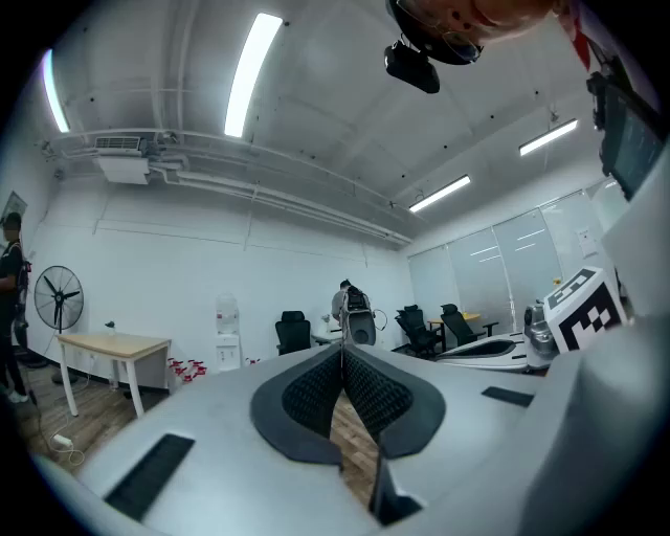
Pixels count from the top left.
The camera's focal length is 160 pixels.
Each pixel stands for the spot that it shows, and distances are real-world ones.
**Next, the distance between the spot at pixel x=416, y=312 and the spot at pixel x=370, y=196.**
Approx. 2.90 m

**I want to know how far the spot at pixel x=309, y=272 is from the camera.**
Approx. 2.66 m

**The spot at pixel x=338, y=246 and the spot at pixel x=409, y=352: distance?**
Approx. 2.82 m

**does the spot at pixel x=409, y=352 sit further than 6 m away from the lens**
No

**Give me the range from the camera to the spot at pixel x=451, y=284.**
Approx. 3.07 m

